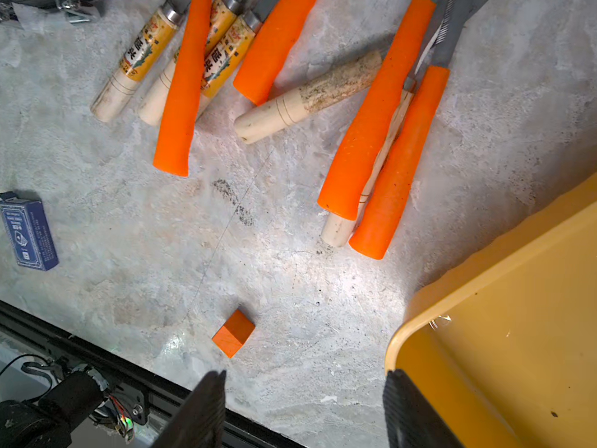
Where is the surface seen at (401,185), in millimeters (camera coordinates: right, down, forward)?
(80, -28, 234)

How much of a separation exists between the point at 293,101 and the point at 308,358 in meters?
0.252

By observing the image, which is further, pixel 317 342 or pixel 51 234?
pixel 51 234

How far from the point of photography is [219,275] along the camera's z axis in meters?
0.347

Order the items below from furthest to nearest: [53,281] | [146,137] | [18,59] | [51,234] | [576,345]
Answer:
[53,281], [51,234], [18,59], [146,137], [576,345]

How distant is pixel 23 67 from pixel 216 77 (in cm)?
27.3

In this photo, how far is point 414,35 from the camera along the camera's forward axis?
7.64 inches

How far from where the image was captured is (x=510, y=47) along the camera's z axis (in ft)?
0.653

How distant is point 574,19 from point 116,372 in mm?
621

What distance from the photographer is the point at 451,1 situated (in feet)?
0.650

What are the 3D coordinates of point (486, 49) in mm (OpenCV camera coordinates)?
(128, -111, 204)

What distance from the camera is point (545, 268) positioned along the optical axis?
228 millimetres

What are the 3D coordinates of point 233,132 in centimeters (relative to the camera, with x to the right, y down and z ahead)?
(-6.1, -8.1, 28.5)

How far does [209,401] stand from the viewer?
85 mm

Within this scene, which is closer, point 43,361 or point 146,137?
point 146,137

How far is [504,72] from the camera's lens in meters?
0.205

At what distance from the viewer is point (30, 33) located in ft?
1.080

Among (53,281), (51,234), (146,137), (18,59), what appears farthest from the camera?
(53,281)

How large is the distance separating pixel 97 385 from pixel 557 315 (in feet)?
1.891

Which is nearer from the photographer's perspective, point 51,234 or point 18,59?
point 18,59

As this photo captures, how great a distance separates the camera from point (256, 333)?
355 mm

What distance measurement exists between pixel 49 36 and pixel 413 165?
0.395m

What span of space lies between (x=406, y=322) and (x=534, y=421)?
0.172 meters
